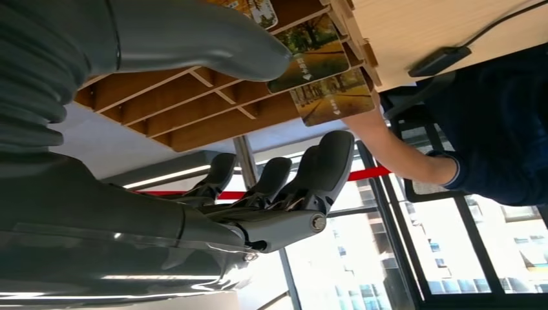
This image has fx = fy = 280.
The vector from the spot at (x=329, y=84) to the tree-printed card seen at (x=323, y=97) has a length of 6 mm.
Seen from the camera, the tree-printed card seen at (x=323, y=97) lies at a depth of 115 mm.
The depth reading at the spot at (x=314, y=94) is 116 mm.
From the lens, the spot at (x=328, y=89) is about 113 mm away.
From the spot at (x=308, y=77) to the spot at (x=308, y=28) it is 16 mm.
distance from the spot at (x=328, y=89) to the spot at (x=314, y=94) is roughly 6 mm
